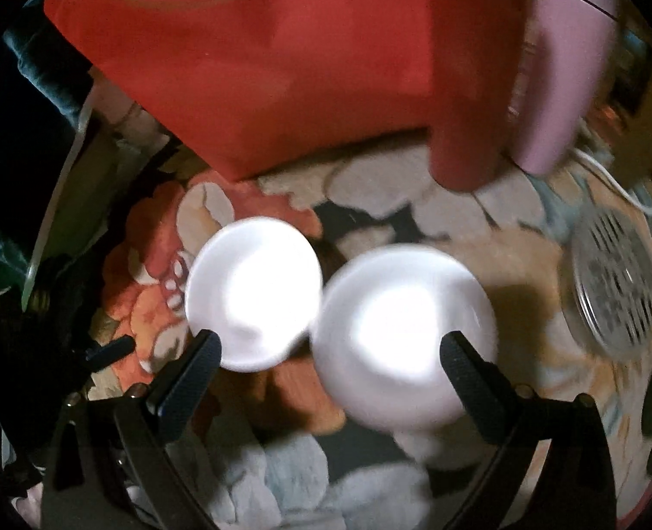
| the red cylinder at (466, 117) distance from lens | 14 cm |
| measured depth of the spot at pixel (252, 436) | 19 cm |
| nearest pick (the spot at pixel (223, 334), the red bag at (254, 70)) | the red bag at (254, 70) |
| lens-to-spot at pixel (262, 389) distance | 20 cm |
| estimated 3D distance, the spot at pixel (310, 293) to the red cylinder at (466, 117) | 16 cm |
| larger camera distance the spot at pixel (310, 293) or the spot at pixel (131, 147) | the spot at pixel (131, 147) |
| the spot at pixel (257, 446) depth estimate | 18 cm |
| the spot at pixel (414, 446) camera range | 15 cm |
